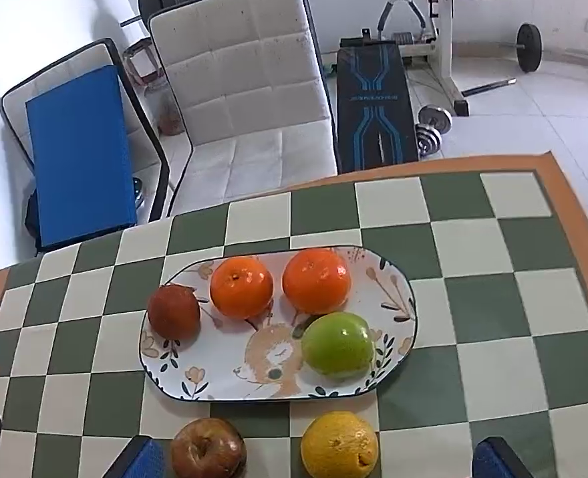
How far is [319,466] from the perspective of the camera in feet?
0.89

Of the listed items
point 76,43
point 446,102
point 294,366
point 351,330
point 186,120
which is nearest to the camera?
point 351,330

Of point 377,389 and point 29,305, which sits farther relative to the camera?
point 29,305

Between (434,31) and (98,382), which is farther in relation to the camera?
(434,31)

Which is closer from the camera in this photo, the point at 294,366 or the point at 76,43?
the point at 294,366

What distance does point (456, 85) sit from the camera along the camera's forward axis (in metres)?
1.90

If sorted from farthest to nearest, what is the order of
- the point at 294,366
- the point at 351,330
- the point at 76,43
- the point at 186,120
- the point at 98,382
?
the point at 76,43, the point at 186,120, the point at 98,382, the point at 294,366, the point at 351,330

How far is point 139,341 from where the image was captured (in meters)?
0.40

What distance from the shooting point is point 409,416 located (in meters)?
0.33

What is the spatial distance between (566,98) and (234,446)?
7.439ft

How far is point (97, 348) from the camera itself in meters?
0.45

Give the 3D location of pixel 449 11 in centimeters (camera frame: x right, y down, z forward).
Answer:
(68.2, -110.4, 162.1)

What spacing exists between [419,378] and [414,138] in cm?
125.9

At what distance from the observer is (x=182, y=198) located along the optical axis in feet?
3.40

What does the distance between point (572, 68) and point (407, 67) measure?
106.5 centimetres

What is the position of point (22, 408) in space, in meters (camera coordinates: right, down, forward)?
(-0.358, 0.196, 0.416)

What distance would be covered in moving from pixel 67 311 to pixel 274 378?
317mm

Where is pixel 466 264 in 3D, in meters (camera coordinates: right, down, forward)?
(0.183, 0.022, 0.413)

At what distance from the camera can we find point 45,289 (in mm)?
532

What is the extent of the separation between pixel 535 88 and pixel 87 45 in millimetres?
2021

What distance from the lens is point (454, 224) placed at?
44.8 cm

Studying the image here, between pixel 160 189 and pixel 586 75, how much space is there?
2.41 metres

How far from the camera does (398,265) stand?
16.87 inches
